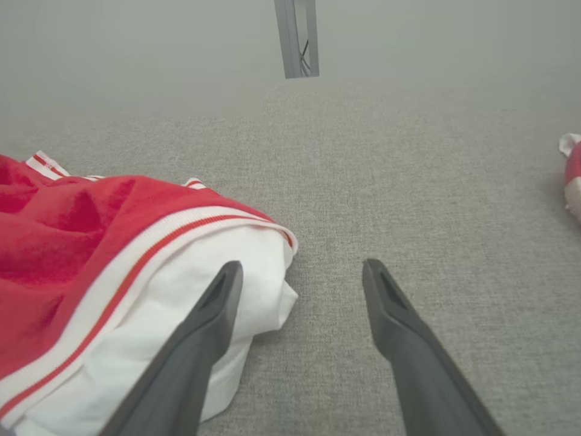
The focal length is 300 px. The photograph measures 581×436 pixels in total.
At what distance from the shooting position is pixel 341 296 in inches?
5.62

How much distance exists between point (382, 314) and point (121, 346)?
3.50 inches

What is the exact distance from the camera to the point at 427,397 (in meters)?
0.059

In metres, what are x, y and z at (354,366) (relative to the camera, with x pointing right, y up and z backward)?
(0.027, -0.063, -0.122)

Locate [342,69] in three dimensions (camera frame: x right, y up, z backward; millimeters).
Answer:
(108, 306, -639)

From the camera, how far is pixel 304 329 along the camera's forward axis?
0.444 ft

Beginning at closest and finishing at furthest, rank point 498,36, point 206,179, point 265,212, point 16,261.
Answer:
point 16,261
point 265,212
point 206,179
point 498,36

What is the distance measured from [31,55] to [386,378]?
0.871m

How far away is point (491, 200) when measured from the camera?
0.174 meters

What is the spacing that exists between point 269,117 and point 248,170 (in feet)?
0.261

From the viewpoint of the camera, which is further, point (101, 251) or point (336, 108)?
point (336, 108)

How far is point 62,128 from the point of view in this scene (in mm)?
324

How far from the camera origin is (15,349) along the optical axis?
11.3 cm

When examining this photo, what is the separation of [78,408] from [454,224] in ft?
0.612

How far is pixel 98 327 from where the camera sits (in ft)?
0.369

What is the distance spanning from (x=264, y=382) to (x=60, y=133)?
0.333 meters

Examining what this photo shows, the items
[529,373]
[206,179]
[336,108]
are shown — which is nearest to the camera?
[529,373]

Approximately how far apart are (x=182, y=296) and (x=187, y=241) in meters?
0.021

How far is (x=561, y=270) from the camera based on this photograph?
0.139 m

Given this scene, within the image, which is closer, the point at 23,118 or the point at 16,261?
the point at 16,261

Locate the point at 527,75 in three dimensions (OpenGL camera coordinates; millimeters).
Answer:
(241, 146, -302)

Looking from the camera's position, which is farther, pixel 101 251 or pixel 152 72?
pixel 152 72

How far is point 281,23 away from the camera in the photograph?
589 millimetres
